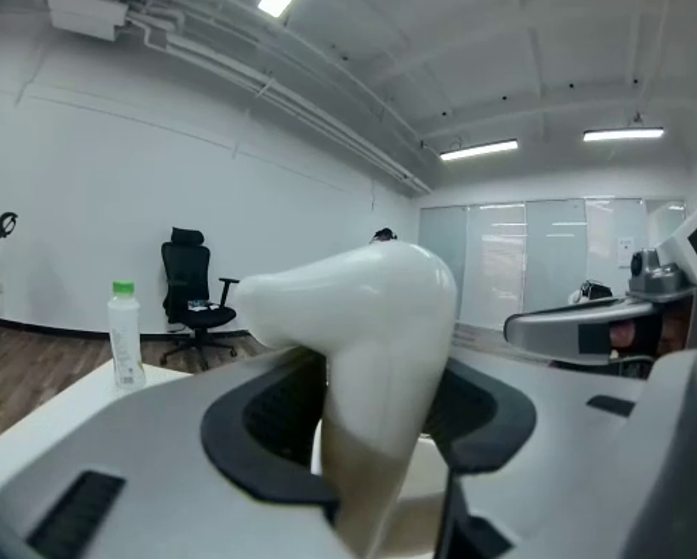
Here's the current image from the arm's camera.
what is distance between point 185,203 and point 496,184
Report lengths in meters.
4.85

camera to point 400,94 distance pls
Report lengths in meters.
2.54

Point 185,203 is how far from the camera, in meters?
1.77

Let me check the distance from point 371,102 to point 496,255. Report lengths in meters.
3.48

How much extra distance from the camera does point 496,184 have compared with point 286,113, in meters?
0.93

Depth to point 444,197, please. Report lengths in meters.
4.04

